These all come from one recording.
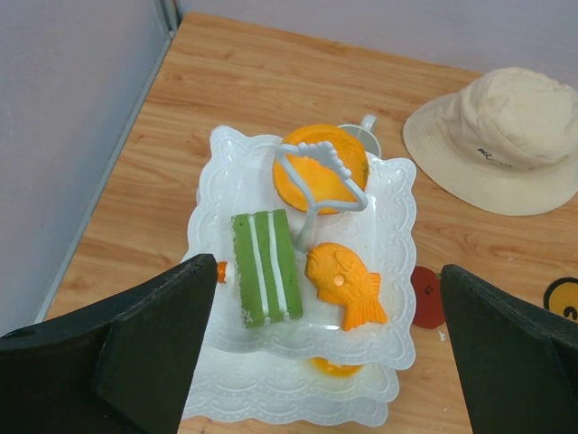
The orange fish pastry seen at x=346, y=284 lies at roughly 23.4 cm from the camera.
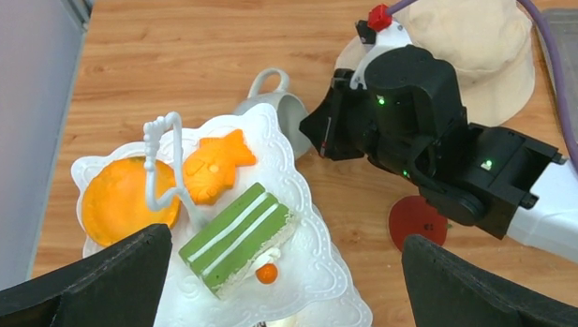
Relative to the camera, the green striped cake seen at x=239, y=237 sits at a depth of 24.0 cm.
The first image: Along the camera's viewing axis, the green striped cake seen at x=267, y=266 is 22.4 cm out.
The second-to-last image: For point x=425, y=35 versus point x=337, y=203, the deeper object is point x=425, y=35.
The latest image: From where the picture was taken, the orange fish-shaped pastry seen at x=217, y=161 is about 27.0 cm away.
